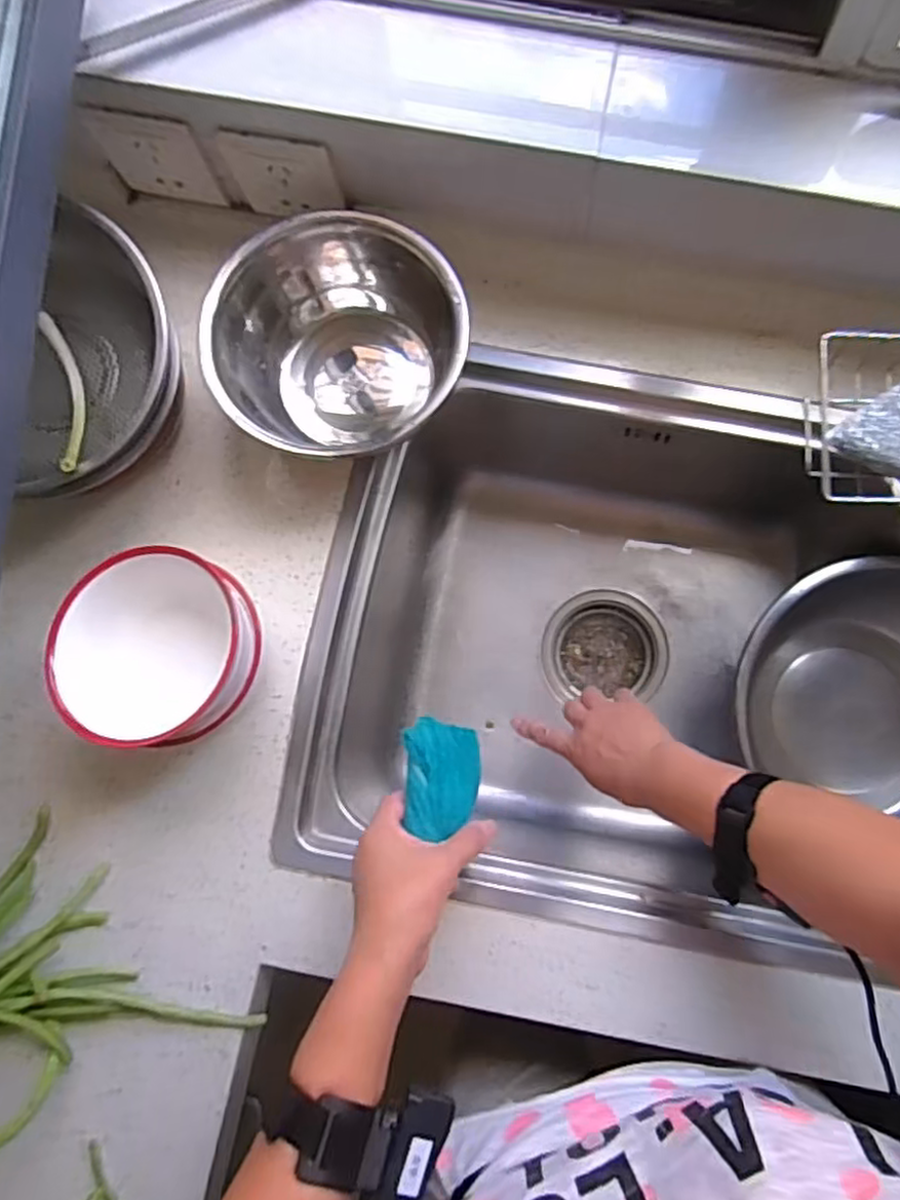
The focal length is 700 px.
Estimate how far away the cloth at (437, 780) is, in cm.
50.5
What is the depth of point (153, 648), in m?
0.461
